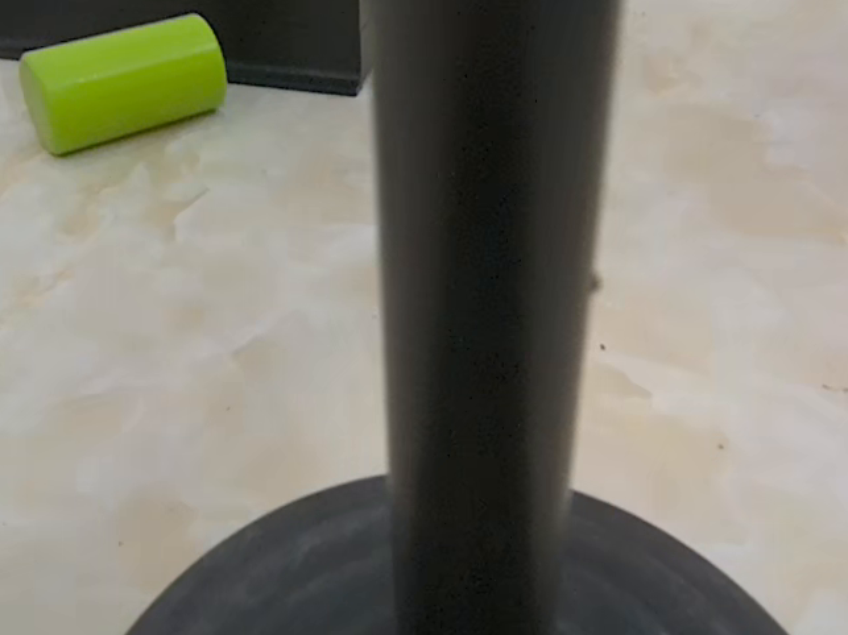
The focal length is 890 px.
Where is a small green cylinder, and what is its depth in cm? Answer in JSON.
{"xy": [125, 83], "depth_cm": 27.1}
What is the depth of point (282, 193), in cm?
26.1
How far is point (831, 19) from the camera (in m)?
0.376
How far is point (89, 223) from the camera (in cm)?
24.7
